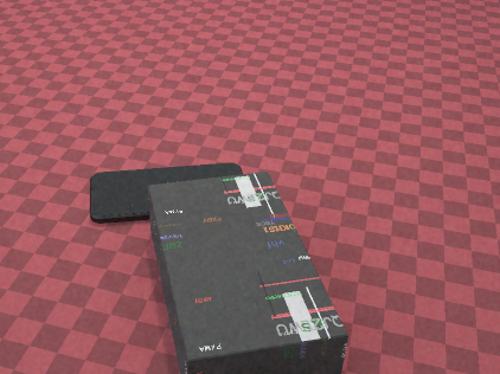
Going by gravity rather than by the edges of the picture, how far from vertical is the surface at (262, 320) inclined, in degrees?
90°
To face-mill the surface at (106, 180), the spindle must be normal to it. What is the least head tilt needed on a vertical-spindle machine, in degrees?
0°
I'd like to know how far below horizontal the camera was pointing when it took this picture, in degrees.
37°
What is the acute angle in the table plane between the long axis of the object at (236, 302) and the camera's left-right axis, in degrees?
75°
